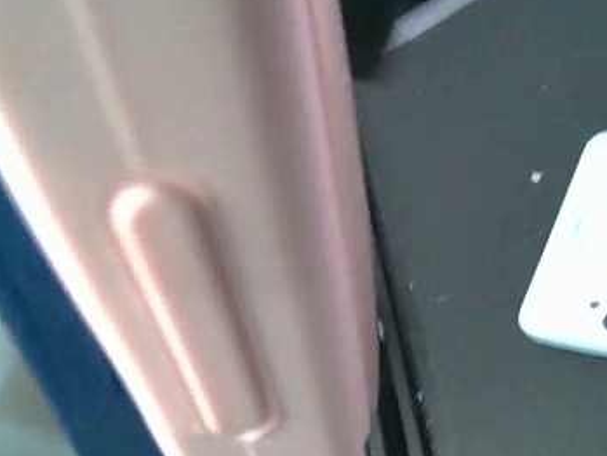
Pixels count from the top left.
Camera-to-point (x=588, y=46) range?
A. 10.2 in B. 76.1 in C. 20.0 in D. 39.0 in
C
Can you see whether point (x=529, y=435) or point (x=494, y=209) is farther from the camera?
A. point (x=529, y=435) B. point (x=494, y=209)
B
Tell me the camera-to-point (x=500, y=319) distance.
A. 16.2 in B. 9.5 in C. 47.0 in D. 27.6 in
A
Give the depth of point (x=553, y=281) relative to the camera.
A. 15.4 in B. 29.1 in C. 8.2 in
A
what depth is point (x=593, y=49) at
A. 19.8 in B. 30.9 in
A
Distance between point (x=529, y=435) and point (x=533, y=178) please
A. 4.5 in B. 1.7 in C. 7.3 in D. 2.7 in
C
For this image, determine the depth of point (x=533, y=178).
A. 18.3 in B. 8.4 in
A
